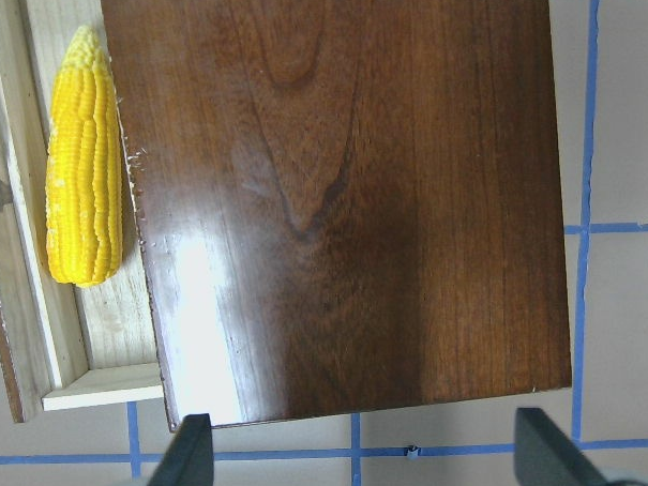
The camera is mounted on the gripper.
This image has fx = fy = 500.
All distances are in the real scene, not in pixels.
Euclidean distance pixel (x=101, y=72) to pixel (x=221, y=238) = 6 inches.
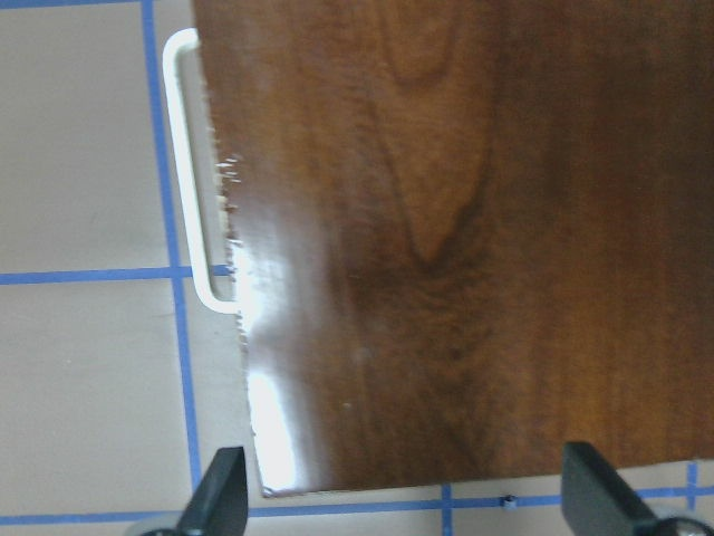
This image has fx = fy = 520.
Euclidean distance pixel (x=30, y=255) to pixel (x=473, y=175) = 16 inches.
